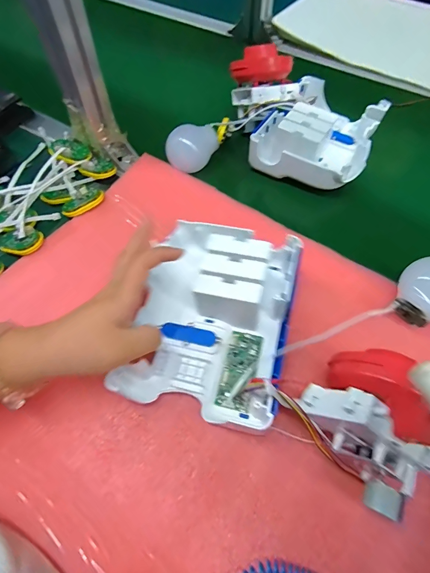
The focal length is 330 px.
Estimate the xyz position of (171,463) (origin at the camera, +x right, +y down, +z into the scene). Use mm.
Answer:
(-36, 147, 277)

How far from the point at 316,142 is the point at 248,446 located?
357mm

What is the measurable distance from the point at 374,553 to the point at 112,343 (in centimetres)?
25.4

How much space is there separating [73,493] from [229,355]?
6.65 inches

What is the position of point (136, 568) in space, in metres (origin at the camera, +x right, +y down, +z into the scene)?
(-0.057, 0.205, 0.242)

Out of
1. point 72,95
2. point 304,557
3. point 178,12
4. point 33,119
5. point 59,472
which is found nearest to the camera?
point 304,557

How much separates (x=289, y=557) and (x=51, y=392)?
0.236m

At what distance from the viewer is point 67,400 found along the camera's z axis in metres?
0.302

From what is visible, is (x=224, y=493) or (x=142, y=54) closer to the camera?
(x=224, y=493)

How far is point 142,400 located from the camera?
0.290 m

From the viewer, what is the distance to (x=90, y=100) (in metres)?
0.413

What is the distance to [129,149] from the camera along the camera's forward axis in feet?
1.579

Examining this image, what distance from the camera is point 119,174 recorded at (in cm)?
45.6

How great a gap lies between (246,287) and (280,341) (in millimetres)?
69

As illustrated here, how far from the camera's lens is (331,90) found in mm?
628

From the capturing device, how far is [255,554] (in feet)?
0.804

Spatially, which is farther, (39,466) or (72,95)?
(72,95)

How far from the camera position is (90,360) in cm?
24.4

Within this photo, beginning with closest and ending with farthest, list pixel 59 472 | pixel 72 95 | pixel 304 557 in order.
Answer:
pixel 304 557 < pixel 59 472 < pixel 72 95

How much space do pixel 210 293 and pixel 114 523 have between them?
0.194 metres

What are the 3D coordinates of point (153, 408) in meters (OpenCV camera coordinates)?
(-0.056, 0.110, 0.301)

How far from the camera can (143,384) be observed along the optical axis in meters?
0.299
